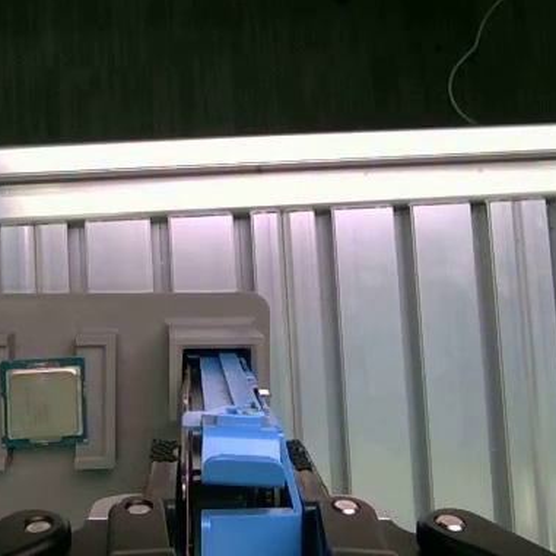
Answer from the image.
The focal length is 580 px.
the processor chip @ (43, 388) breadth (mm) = 35
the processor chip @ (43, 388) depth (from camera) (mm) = 248
